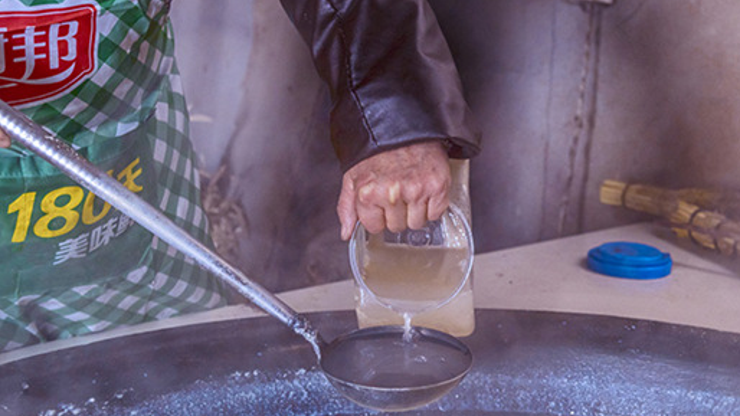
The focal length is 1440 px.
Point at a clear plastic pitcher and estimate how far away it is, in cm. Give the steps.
Pixel: (419, 271)
Opposite edges: (363, 327), (467, 164)
Apparent span = sqrt((467 - 363)^2 + (327 - 164)^2) = 193 px
True span ≈ 17.0 cm
Depth = focal length * true span / apparent span = 1440 * 17.0 / 193 = 126.8 cm
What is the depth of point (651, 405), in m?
1.21
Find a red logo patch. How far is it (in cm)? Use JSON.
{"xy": [26, 49], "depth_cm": 128.6}
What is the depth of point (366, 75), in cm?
131.5
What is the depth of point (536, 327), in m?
1.25
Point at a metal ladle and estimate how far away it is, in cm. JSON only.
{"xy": [340, 357], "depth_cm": 116.5}
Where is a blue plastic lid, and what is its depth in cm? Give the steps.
Pixel: (629, 261)
Opposite edges: (588, 256), (671, 264)
Apparent span = sqrt((671 - 588)^2 + (264 - 256)^2) = 83 px
True span ≈ 9.0 cm
Depth = focal length * true span / apparent span = 1440 * 9.0 / 83 = 156.1 cm
